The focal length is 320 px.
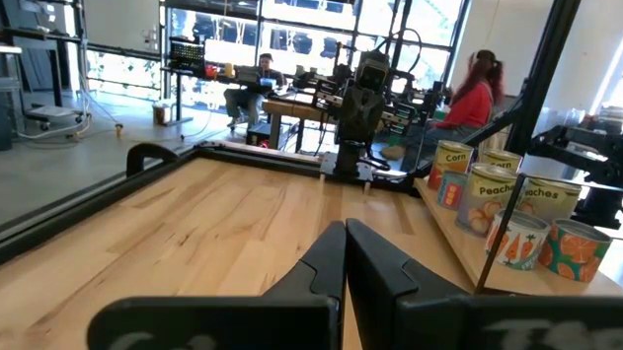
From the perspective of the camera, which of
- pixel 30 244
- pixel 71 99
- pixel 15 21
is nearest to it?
pixel 30 244

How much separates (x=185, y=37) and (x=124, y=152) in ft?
5.34

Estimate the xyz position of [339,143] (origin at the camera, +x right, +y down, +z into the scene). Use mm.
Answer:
(66, -75, 763)

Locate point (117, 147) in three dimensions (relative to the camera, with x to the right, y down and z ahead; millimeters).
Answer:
(-2024, -288, 3344)

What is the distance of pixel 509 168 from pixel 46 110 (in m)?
4.35

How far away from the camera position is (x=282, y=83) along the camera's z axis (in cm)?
363.3

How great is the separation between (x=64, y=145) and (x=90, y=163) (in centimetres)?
61.8

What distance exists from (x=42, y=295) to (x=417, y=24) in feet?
13.25

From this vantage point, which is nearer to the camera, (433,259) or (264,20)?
(433,259)

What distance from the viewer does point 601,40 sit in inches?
114.07

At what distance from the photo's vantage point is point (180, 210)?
0.52m

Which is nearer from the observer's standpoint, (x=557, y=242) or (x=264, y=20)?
(x=557, y=242)

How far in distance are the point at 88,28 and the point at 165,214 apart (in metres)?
5.00

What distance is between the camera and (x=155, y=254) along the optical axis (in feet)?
1.31

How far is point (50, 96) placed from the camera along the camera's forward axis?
3.86 metres

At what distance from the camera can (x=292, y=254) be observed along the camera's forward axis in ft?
1.46

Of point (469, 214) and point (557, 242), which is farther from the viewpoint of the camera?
point (469, 214)

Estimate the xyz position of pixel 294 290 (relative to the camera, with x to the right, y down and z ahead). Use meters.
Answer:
(-0.003, 0.022, 0.061)

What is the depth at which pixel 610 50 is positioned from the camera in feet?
9.64

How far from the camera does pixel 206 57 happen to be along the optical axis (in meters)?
4.11

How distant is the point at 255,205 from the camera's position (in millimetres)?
577

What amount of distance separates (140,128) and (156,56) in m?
1.05

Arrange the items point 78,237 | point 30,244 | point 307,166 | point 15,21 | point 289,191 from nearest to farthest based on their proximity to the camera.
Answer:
point 30,244, point 78,237, point 289,191, point 307,166, point 15,21
